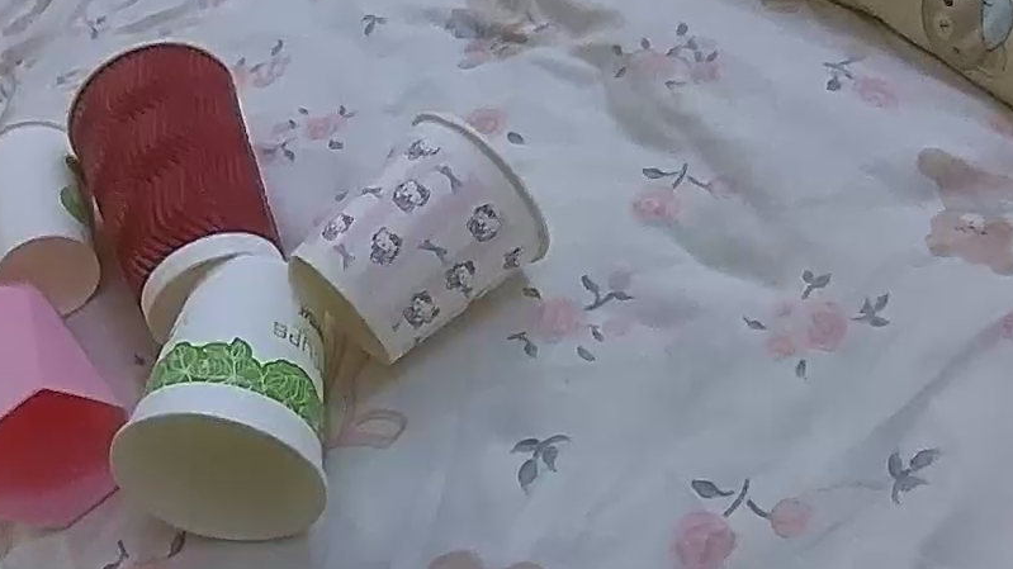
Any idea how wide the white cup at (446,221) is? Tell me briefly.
I'd put it at 5.5cm.
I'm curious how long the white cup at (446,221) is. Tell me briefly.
About 7.9cm, I think.
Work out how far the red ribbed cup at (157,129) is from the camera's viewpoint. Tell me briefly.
The camera is 30.3cm from the red ribbed cup at (157,129).
